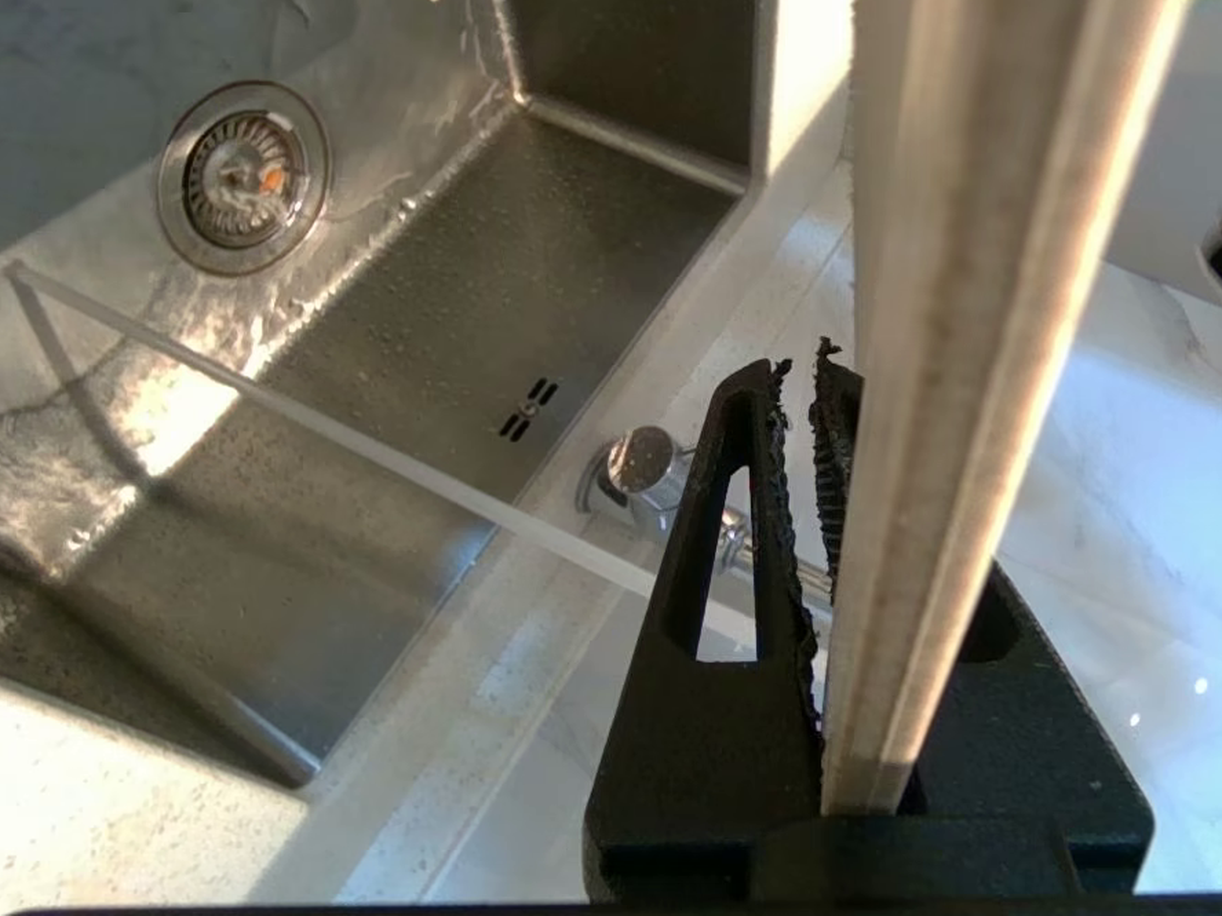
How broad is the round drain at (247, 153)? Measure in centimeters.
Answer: About 9.5 cm
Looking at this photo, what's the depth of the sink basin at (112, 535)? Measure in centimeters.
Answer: About 48.4 cm
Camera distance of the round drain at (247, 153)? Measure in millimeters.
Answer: About 468 mm
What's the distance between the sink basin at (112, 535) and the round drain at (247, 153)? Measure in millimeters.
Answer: About 220 mm
